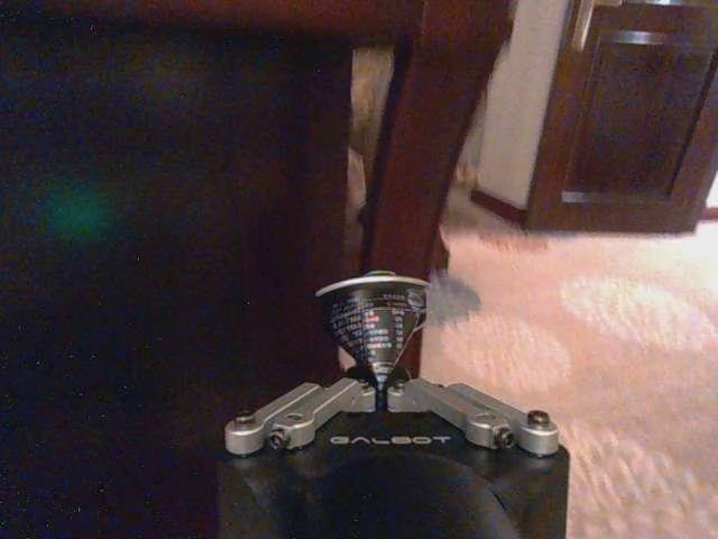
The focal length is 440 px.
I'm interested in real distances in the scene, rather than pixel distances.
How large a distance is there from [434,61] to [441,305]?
1010 mm

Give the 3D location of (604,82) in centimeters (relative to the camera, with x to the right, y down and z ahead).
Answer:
(101.1, -76.9, 176.1)

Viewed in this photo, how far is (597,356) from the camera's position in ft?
3.57

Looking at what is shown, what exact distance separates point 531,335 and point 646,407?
0.30 m

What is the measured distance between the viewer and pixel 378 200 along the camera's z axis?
38.0 centimetres

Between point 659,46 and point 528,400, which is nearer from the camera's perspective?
point 528,400

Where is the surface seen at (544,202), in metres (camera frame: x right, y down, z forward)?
(0.841, -0.308, 1.933)

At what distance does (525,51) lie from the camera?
1.96 m

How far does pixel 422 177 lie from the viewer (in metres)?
0.37

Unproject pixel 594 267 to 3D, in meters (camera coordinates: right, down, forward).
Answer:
(0.869, -0.016, 1.583)

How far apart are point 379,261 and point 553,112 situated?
1.73 meters

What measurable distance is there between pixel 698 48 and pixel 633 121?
0.34m

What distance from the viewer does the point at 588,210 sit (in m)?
1.96

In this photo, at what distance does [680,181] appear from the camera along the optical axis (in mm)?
1961

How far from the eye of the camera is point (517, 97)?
2024mm

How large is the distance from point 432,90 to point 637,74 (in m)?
1.92

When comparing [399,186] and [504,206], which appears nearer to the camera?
[399,186]

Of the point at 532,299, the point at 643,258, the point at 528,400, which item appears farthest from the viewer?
the point at 643,258

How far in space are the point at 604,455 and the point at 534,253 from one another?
3.244 ft

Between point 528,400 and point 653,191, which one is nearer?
point 528,400

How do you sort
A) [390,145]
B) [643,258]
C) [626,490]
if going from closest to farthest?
[390,145] → [626,490] → [643,258]

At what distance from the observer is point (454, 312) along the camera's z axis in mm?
1243

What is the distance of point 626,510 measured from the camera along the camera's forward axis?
704mm
